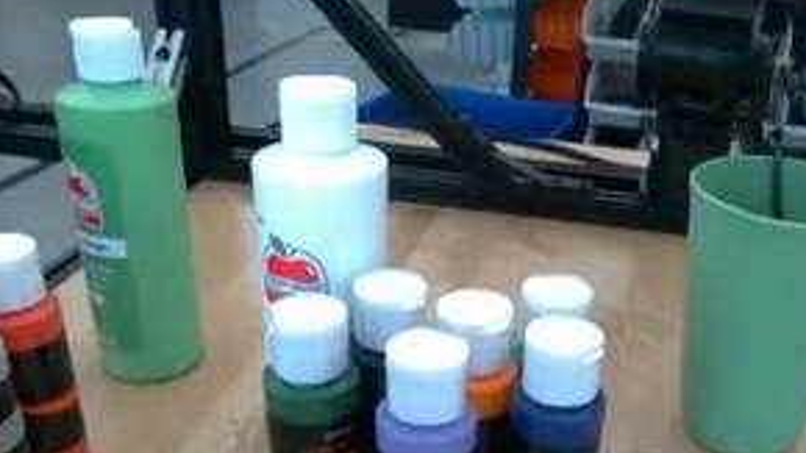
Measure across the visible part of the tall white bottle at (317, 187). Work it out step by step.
Physical size ≈ 4.7 cm
Endpoints: (254, 187), (387, 187)
Apparent size = 387 - 254 = 133 px
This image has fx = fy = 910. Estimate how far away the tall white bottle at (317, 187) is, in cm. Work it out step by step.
Distance from the camera = focal length * physical size / apparent size = 910 * 4.7 / 133 = 32.2 cm
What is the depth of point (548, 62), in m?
2.567
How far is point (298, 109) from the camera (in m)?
0.315
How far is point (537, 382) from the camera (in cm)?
30.3
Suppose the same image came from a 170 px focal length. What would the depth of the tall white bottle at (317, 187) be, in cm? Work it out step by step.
Distance from the camera = focal length * physical size / apparent size = 170 * 4.7 / 133 = 6.0 cm
